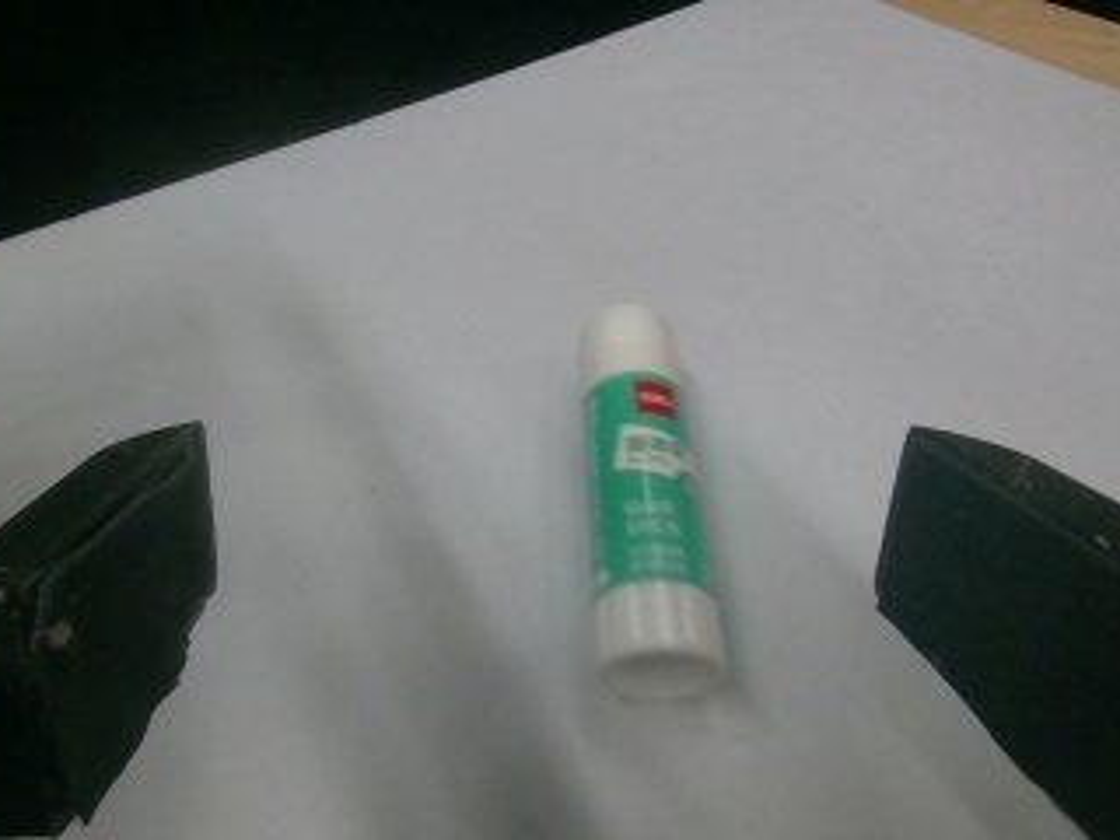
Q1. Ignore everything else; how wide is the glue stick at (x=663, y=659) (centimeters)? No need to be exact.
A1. 2 cm

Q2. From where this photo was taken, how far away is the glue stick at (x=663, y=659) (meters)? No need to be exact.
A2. 0.14 m

